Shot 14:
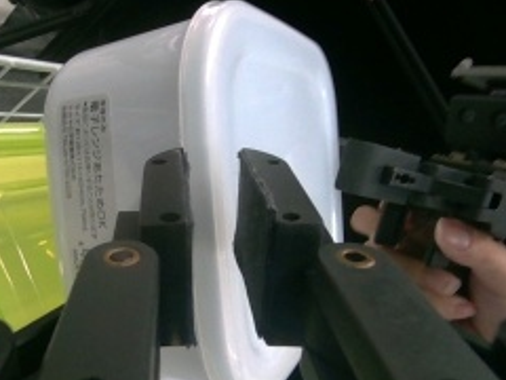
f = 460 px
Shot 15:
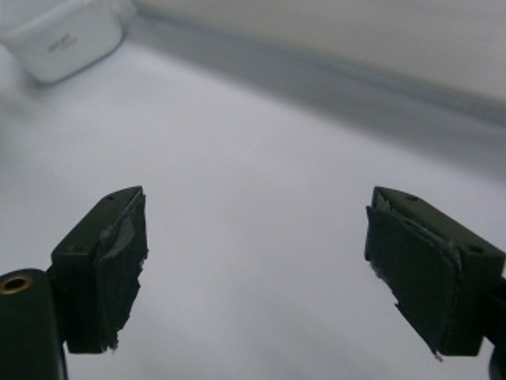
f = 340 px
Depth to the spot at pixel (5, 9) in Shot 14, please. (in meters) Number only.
1.542
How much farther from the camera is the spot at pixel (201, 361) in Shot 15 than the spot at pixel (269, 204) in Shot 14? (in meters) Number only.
0.098
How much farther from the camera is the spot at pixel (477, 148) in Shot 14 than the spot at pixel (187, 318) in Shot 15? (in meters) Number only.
0.081
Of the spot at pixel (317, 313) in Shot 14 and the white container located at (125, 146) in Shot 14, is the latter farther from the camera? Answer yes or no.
yes
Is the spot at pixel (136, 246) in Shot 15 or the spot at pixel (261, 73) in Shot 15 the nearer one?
spot at pixel (136, 246) in Shot 15
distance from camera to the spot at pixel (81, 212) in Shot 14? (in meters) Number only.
0.160
